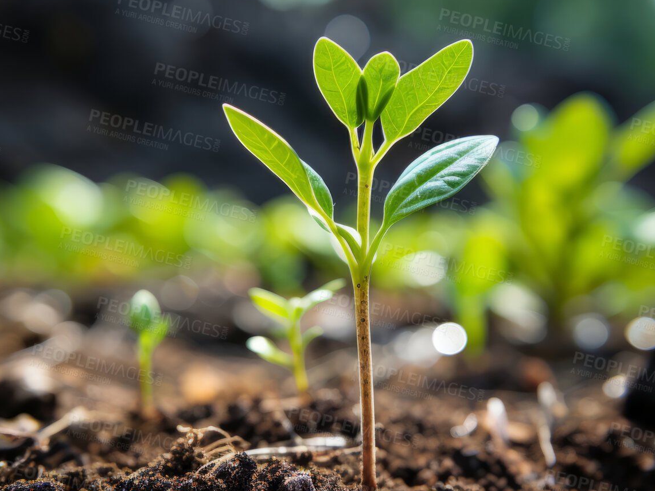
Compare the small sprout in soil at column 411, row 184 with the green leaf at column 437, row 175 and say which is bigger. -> The small sprout in soil
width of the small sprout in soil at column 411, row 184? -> Around 55 mm
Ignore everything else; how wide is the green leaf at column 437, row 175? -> Around 11 mm
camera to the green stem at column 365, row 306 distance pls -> Around 136 mm
